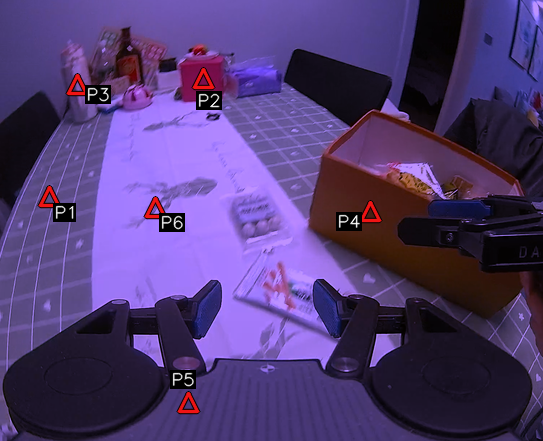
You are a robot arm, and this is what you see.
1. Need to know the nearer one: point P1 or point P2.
Should be point P1.
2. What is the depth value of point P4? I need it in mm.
Depth: 285 mm.
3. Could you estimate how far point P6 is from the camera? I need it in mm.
I'd estimate 372 mm.
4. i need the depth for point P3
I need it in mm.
Looks like 528 mm.
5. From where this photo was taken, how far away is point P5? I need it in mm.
The depth is 45 mm.
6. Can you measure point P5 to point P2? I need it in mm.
Best guess: 758 mm.
